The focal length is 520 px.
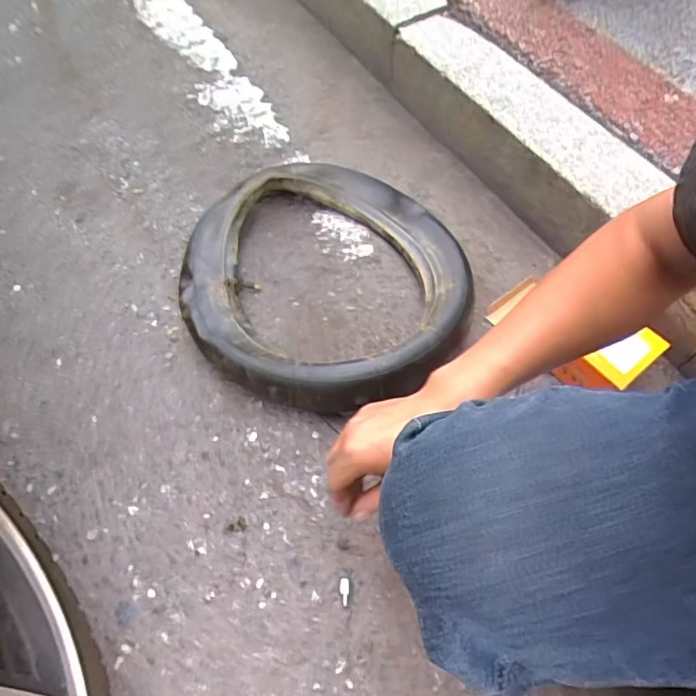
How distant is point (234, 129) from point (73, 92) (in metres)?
0.365

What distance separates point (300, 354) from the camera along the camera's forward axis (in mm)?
731

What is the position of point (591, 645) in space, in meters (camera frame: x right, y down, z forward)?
(0.118, 0.144, 0.253)

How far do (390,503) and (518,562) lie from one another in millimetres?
72

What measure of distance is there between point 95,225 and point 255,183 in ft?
0.872

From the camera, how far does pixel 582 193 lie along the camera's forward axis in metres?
0.703

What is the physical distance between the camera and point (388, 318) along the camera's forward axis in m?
0.749

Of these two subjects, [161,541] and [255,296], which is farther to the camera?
[255,296]

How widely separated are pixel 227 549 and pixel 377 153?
2.313ft

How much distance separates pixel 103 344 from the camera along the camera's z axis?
2.329ft

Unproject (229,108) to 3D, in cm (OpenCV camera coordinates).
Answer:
(-22.5, -45.5, 98.9)

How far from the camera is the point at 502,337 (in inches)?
16.70

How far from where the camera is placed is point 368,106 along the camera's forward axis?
3.372 ft

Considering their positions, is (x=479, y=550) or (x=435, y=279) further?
(x=435, y=279)

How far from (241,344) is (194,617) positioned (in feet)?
1.008

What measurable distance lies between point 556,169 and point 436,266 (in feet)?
0.702

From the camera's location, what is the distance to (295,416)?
666 mm

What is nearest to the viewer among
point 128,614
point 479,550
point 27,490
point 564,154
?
point 479,550

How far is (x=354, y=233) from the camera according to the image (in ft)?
2.696

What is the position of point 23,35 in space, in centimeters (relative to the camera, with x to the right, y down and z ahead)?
(-68.5, -66.1, 110.2)

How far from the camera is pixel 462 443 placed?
0.269 metres

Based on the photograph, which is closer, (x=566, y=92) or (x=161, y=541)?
(x=161, y=541)

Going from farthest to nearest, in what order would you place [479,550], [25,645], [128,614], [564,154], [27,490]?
[564,154] > [27,490] > [128,614] > [25,645] > [479,550]
